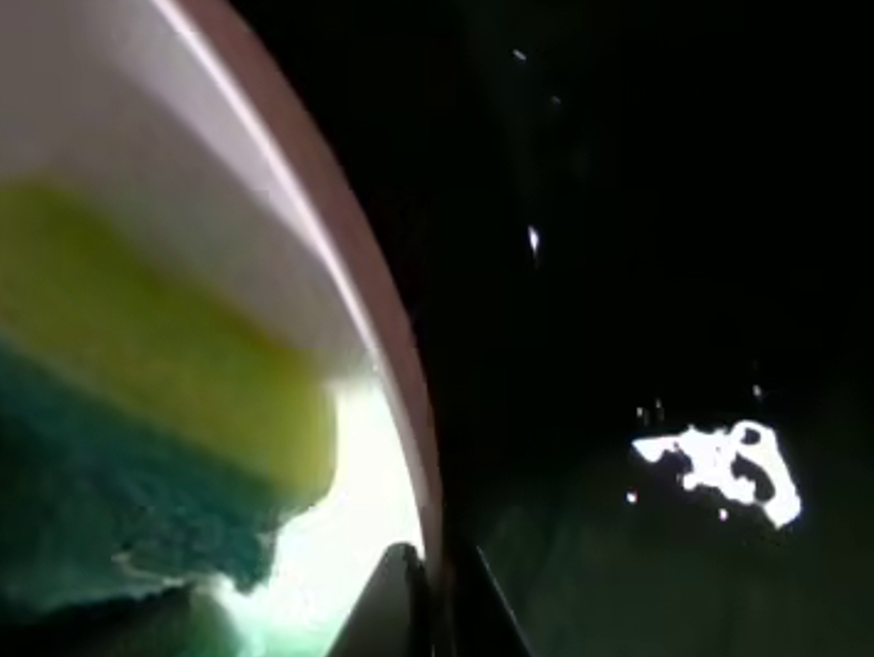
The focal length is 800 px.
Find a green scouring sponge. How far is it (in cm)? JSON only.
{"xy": [112, 421], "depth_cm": 9.1}
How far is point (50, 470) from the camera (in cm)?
9.3
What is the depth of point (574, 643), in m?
0.122
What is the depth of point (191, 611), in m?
0.130
